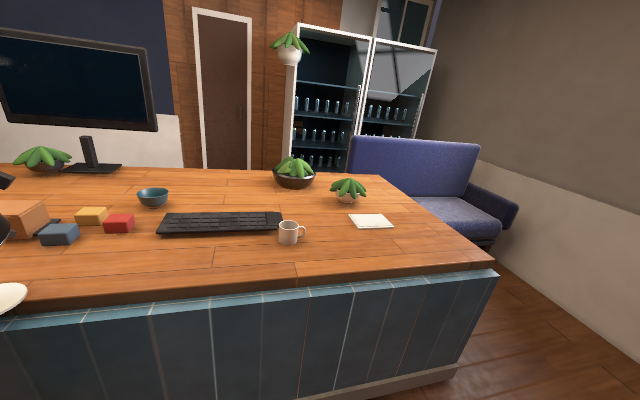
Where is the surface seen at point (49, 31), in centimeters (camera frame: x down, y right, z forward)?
(-177.6, -285.1, 267.7)

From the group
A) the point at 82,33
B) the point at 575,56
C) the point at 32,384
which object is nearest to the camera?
the point at 32,384

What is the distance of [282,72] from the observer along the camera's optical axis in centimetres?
339.6

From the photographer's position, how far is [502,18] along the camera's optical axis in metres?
2.770

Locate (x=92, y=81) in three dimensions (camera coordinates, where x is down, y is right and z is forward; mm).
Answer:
(-703, -1349, 1506)

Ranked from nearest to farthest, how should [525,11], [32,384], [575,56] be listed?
[32,384]
[575,56]
[525,11]

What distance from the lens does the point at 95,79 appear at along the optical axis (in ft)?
4.939

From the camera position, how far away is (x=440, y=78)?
3654 mm

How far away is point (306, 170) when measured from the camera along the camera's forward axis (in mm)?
1801

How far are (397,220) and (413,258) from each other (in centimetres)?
37.9

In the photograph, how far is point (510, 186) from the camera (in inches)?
104.69

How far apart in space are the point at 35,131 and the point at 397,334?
4.332 metres

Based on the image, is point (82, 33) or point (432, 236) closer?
point (432, 236)

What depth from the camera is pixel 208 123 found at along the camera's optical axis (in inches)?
133.46

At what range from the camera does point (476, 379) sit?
155.2 centimetres

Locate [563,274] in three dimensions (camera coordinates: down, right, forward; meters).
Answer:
(0.650, 2.124, 2.216)

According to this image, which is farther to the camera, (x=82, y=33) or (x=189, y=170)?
(x=82, y=33)

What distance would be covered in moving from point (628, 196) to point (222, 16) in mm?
4142

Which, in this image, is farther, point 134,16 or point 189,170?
point 134,16

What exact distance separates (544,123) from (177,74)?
13.140 ft

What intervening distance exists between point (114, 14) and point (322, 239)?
348.2 centimetres

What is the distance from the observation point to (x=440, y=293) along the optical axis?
1170mm

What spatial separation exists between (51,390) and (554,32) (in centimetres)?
398.5
